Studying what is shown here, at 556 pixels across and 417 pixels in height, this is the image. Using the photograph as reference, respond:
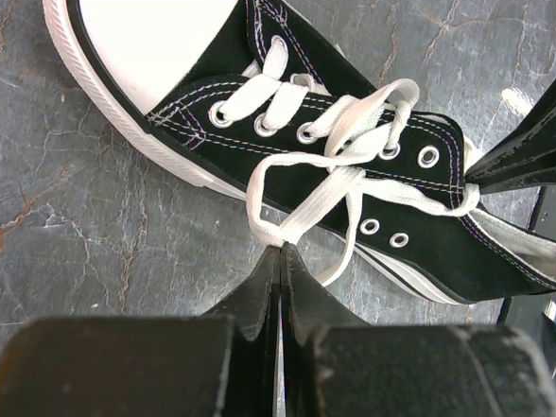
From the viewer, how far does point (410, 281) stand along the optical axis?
200 millimetres

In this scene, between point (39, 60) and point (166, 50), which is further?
point (39, 60)

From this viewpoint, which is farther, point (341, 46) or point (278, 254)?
point (341, 46)

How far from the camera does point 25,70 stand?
0.145 metres

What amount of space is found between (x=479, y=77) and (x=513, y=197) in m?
0.091

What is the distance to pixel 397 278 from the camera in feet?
0.676

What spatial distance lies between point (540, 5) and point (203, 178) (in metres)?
0.291

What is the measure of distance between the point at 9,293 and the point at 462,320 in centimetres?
25.7

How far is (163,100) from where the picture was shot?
12.7 cm

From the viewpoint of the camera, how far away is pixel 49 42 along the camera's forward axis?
0.148m

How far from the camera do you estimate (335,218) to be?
0.164m

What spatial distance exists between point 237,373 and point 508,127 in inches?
11.32

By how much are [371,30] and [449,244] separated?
12.7cm

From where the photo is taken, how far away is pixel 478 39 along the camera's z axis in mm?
245

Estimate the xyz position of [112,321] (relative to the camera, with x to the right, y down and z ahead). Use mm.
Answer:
(-15, 10, 34)

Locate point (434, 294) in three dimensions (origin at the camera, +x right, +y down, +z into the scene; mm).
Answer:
(86, 47, 201)

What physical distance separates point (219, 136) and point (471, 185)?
11.1 centimetres

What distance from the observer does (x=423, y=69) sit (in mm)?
226

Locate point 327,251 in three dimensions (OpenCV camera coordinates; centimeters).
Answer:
(2.7, 2.4, 20.4)

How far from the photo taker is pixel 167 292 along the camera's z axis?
0.171 m

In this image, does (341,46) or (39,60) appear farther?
(341,46)

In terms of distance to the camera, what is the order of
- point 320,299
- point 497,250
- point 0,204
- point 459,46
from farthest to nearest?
1. point 459,46
2. point 497,250
3. point 0,204
4. point 320,299

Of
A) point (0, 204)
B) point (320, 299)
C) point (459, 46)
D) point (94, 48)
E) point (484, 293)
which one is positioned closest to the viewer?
point (320, 299)
